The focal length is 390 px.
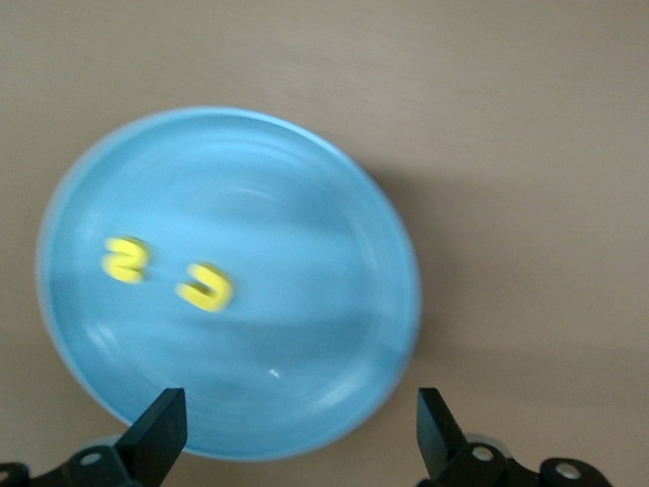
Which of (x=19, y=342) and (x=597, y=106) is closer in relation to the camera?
(x=597, y=106)

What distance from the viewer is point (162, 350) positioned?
22.8 cm

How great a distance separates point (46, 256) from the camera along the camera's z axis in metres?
0.200

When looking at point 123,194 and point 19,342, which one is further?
point 19,342

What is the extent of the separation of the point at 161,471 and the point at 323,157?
14.2cm

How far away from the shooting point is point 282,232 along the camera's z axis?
0.211 metres

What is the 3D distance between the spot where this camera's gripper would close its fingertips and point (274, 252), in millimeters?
80

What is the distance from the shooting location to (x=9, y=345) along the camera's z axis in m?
0.238

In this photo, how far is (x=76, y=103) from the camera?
0.201m

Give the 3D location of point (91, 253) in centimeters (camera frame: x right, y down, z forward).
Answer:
(-12.7, 0.3, 20.9)

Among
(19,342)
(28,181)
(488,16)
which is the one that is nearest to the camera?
(488,16)

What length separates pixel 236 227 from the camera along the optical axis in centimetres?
21.1

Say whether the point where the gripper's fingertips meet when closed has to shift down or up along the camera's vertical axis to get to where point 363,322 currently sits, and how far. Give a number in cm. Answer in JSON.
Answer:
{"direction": "up", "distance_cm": 2.1}

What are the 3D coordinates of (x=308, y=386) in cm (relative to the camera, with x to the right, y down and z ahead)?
(-1.1, 8.1, 23.1)

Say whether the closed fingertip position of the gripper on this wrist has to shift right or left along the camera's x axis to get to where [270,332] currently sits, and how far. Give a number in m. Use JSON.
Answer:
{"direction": "left", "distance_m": 0.023}

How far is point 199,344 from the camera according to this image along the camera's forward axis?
0.747 feet

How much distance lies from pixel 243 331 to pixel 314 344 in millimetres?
41

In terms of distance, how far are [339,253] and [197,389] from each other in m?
0.119

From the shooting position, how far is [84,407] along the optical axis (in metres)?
0.249

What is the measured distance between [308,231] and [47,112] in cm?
15.0

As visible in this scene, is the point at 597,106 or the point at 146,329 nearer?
the point at 597,106

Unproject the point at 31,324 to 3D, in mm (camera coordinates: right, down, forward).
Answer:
(-178, 46, 235)

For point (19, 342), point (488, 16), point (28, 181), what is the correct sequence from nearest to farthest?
1. point (488, 16)
2. point (28, 181)
3. point (19, 342)

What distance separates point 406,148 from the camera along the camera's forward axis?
0.204 metres

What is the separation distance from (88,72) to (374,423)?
0.255 metres

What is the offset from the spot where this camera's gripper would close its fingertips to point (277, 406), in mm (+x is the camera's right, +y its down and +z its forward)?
(-20, 32, 70)

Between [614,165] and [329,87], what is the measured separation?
0.154m
